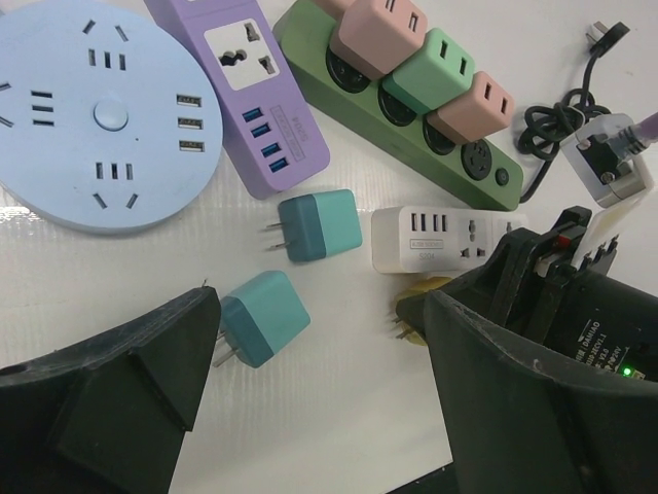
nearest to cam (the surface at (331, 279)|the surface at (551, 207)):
the surface at (331, 279)
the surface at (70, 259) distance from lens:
20 centimeters
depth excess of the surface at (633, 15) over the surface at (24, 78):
40 centimeters
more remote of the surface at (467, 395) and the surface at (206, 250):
the surface at (206, 250)
